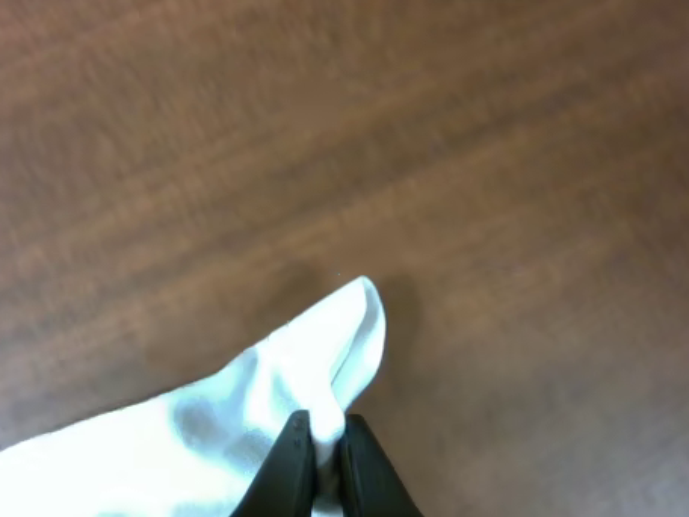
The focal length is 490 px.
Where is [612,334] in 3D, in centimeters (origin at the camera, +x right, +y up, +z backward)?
(5.8, -1.6, -10.6)

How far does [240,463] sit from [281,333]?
0.088 feet

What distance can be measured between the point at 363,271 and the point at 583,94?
6.9cm

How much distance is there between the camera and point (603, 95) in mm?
119

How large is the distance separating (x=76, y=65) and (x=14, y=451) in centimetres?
8.9

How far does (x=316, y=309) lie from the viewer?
10.4 cm

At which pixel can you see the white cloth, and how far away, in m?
(340, 348), 0.100 m

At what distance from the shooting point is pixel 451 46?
121 mm

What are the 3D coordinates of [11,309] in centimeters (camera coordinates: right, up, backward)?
(-7.3, -1.1, -10.6)

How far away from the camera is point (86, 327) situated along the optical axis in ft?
0.335

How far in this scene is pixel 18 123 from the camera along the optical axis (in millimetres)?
115

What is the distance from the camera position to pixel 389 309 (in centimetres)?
10.7

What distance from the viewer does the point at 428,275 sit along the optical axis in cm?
10.8

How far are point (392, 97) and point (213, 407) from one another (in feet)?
0.265

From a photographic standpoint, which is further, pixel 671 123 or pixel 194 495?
pixel 671 123

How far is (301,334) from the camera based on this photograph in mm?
102
